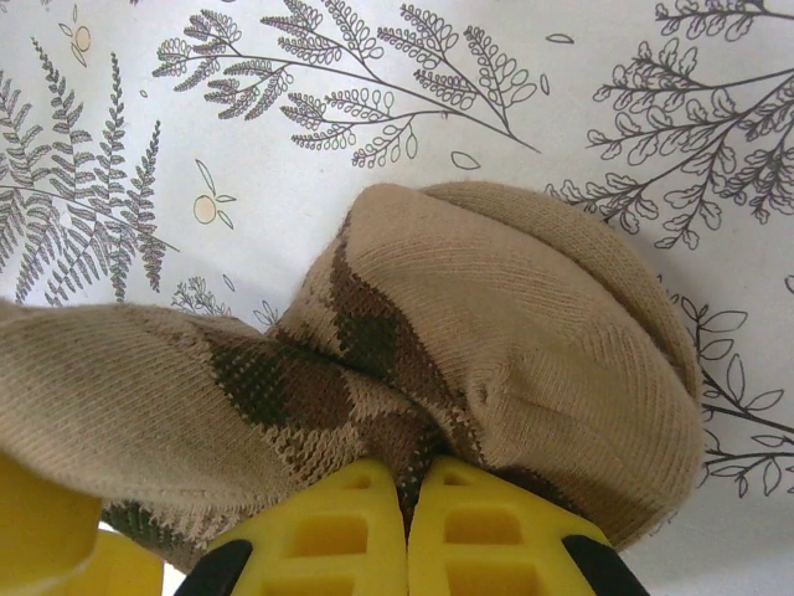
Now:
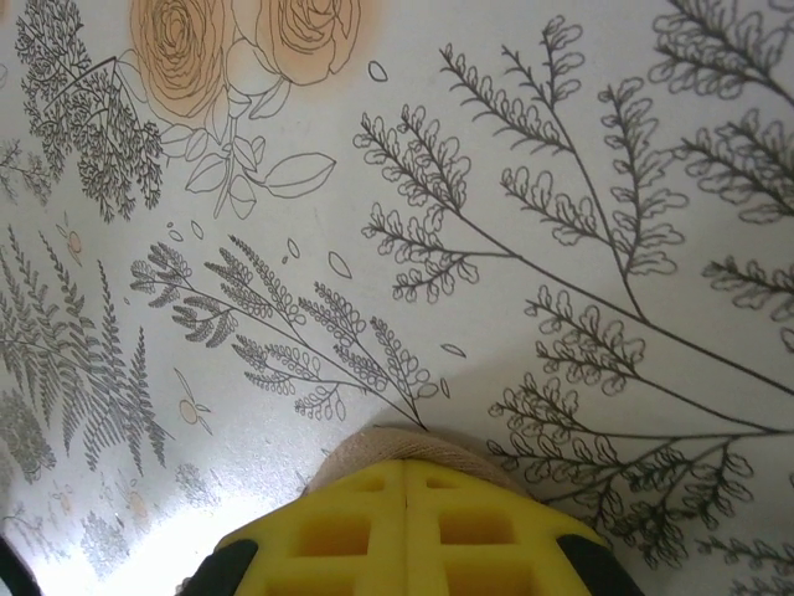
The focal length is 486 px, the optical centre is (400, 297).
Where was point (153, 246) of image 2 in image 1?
[193, 16]
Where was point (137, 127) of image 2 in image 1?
out of view
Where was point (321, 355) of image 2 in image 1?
[397, 88]
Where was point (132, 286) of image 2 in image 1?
[154, 73]
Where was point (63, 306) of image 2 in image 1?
[50, 124]
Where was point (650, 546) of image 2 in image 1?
[763, 198]
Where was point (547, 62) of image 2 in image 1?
out of view
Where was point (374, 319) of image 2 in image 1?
[469, 29]
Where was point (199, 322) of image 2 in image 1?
[240, 92]
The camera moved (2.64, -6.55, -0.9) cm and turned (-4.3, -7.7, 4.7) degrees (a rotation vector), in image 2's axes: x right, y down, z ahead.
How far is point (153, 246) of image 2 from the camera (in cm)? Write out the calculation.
Same point in image 1: (193, 16)
Lens distortion: small
Without the rotation = (193, 16) rotated by (4.3, 7.7, -4.7) degrees = (236, -3)
Shift in y = -3 − 246 = -249 px
Pixels from centre = -3 − 297 = -300 px
Depth = (focal length × move down − pixels from centre × move ahead) ÷ shift = (486 × (-6.55) − (-300) × (-0.9)) ÷ (-249) = (-3183.3 − 270) ÷ (-249) = -3453.3 ÷ (-249) = 13.9 cm
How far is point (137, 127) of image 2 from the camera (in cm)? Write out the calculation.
Same point in image 1: out of view, so can't triangulate
Depth ≈ 12.9 cm
